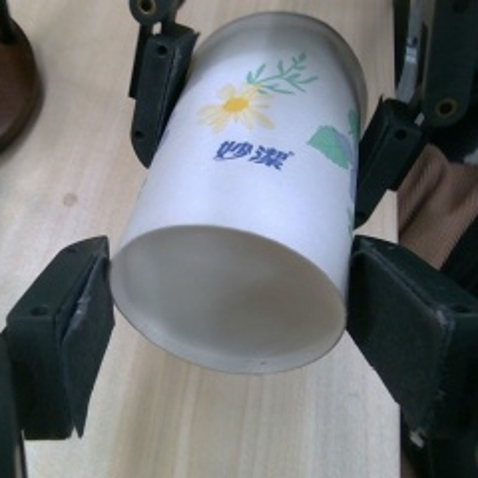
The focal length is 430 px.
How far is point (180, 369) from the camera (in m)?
0.165
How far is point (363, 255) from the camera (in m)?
0.086
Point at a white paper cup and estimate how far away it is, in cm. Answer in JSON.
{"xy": [228, 273], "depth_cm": 9.0}
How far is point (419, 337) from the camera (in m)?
0.070
